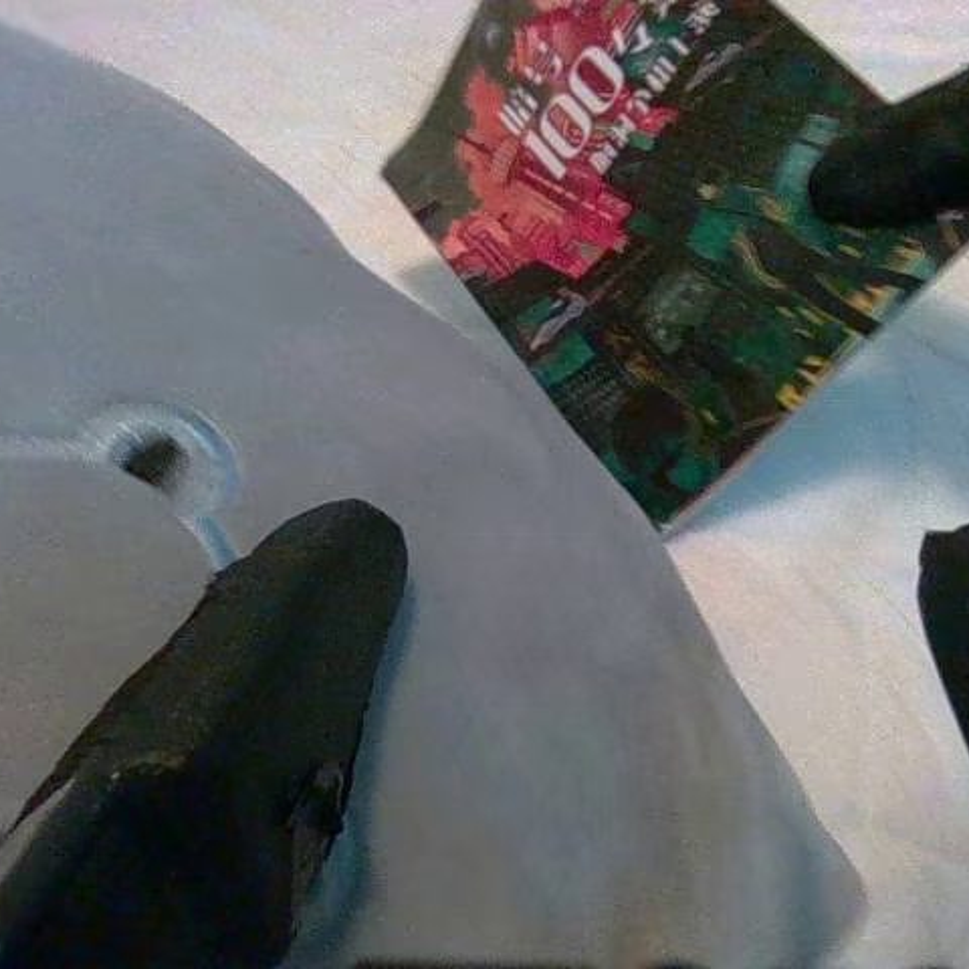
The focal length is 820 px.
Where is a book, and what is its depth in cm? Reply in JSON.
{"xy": [683, 221], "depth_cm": 26.5}
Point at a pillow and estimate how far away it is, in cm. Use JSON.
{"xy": [521, 647], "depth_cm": 12.9}
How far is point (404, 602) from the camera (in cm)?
11.2
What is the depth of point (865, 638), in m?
0.272
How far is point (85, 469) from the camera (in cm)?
9.7
